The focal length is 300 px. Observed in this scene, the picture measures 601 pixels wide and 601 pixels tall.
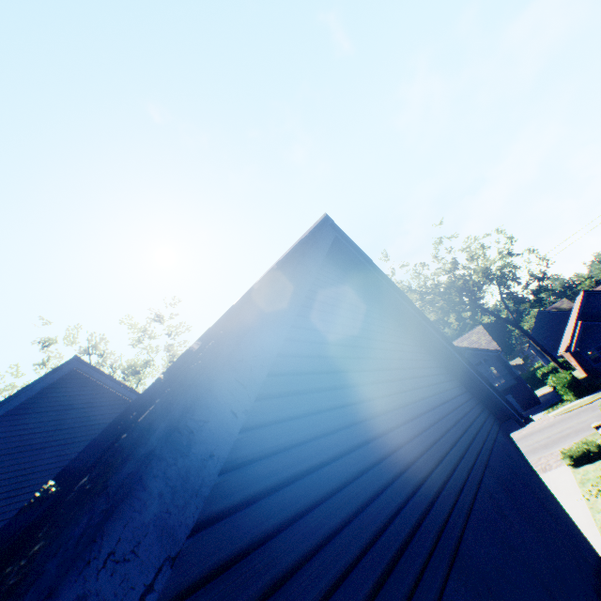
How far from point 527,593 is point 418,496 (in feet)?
5.18

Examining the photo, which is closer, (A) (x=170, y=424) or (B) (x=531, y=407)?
(A) (x=170, y=424)

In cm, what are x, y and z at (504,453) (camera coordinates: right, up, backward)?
(384, -287, -564)

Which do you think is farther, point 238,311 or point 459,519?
point 459,519

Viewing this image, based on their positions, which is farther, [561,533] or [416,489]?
[561,533]

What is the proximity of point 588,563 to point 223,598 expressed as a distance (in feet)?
23.2

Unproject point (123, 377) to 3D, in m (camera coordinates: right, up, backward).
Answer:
(-13.94, -6.10, -23.67)

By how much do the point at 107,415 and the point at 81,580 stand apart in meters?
12.4

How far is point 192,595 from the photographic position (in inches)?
40.0

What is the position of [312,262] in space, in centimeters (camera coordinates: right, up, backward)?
(12, 38, -304)

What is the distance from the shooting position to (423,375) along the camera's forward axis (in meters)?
5.02

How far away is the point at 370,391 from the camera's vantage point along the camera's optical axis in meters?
3.09

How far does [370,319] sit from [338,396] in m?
2.45

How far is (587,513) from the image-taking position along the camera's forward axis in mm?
9266

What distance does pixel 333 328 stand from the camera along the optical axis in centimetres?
346

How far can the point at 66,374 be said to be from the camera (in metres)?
10.5

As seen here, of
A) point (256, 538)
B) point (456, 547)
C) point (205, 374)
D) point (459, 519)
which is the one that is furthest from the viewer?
point (459, 519)

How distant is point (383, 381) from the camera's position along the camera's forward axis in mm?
3520

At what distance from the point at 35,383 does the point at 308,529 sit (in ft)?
37.3

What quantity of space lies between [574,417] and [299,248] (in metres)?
27.6

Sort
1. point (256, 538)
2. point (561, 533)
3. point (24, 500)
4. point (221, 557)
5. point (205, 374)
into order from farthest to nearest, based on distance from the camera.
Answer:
point (24, 500)
point (561, 533)
point (256, 538)
point (221, 557)
point (205, 374)

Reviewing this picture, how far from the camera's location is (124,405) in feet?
36.9

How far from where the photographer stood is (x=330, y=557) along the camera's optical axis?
1.50 meters
